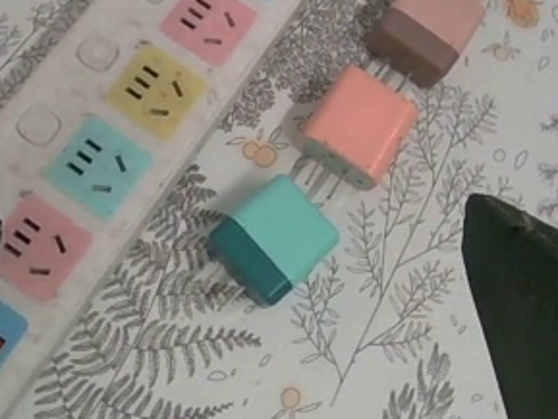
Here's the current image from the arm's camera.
The vector from the strip seen at (190, 33) to pixel (462, 400) has a length of 20.6 cm.
The distance separating pixel (134, 392) and pixel (390, 277) is roughly 12.8 cm.
The nearer to the camera, of pixel (462, 400) and pixel (91, 251), is pixel (91, 251).
The strip seen at (190, 33) is at a depth of 33.6 cm.
